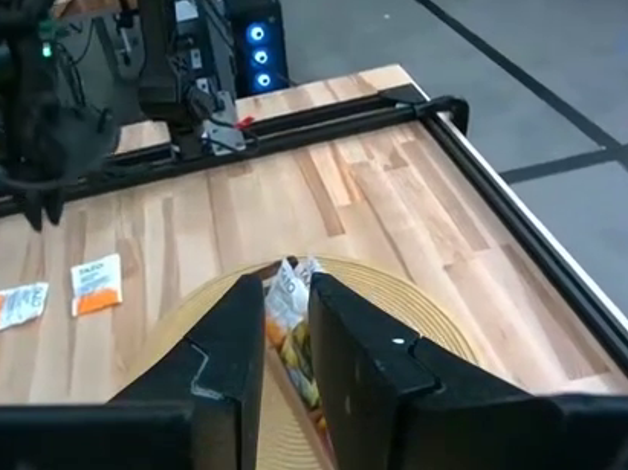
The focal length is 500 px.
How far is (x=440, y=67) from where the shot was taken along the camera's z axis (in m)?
2.612

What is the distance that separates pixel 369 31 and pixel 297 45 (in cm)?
43.7

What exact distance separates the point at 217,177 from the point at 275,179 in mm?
91

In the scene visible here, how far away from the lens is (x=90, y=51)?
2.618 metres

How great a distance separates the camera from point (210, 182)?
2.454ft

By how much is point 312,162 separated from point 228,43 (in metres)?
1.723

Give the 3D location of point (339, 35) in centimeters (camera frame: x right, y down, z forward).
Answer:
(15.0, -120.1, 298.9)

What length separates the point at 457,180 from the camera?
0.711m

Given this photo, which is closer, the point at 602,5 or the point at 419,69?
the point at 419,69

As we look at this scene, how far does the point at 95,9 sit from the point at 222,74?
36.20 inches

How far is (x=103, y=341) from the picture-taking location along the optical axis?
556 millimetres

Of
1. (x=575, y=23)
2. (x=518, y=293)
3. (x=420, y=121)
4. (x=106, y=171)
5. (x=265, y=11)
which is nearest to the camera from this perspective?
(x=518, y=293)

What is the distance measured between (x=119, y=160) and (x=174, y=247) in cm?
21.6

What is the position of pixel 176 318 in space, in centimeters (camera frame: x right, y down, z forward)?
(-16.3, 9.8, 57.4)

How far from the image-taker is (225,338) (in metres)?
0.074

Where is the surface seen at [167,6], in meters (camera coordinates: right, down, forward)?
(-0.190, -0.297, 0.615)

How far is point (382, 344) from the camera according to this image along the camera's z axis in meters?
0.075

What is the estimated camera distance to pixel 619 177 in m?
1.935

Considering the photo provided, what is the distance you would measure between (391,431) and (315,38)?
3.168m

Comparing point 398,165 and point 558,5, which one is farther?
point 558,5

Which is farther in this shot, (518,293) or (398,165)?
(398,165)

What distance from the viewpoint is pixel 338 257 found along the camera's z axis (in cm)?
62.7

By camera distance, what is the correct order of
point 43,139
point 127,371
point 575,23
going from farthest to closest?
1. point 575,23
2. point 127,371
3. point 43,139
